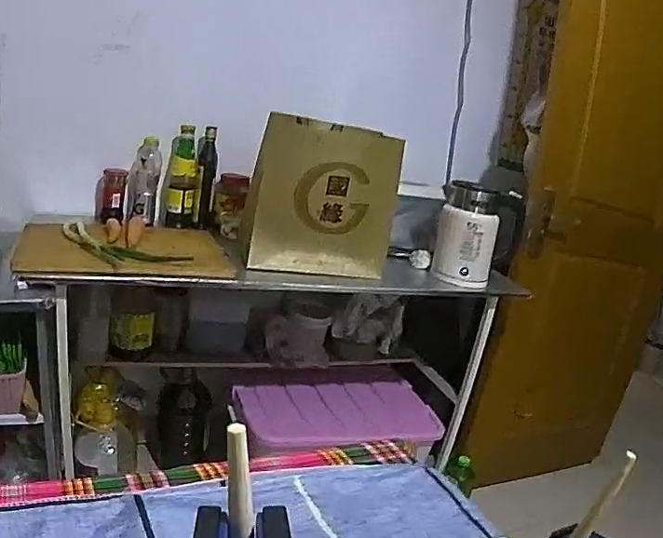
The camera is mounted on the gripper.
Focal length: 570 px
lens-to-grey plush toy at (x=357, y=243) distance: No grey plush toy in view
nearer the camera, pixel (x=366, y=174) or pixel (x=208, y=451): Pixel (x=366, y=174)
3D distance between the yellow door at (x=616, y=172) and pixel (x=191, y=323): 1.3 m
pixel (x=128, y=84) depth estimate: 1.3 m
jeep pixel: No jeep in view
brown paper bag position in the image: (x=328, y=205)
